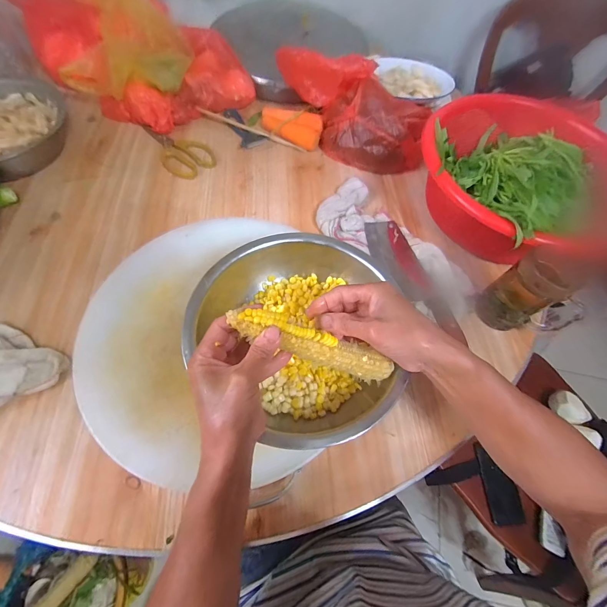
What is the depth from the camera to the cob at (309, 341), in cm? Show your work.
Edges: (226, 314), (391, 372)
Actual span across the line of sight ~ 18.9 cm
Apparent span = sqrt((391 - 226)**2 + (372 - 314)**2) = 175 px
Focal length ~ 310 px
Distance = focal length * actual span / apparent span = 310 * 18.9 / 175 = 33.5 cm
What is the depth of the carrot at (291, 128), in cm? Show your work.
Edges: (261, 120), (321, 134)
Actual span across the line of sight ~ 14.2 cm
Apparent span = sqrt((321 - 261)**2 + (134 - 120)**2) = 62 px
Distance = focal length * actual span / apparent span = 310 * 14.2 / 62 = 71.0 cm
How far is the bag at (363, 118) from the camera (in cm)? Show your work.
Edges: (277, 51), (419, 166)
Actual span across the line of sight ~ 39.1 cm
Apparent span = sqrt((419 - 277)**2 + (166 - 51)**2) = 183 px
Distance = focal length * actual span / apparent span = 310 * 39.1 / 183 = 66.2 cm
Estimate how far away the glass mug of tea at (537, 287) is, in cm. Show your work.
Edges: (491, 328), (577, 262)
Actual span across the line of sight ~ 15.9 cm
Apparent span = sqrt((577 - 491)**2 + (328 - 262)**2) = 108 px
Distance = focal length * actual span / apparent span = 310 * 15.9 / 108 = 45.6 cm
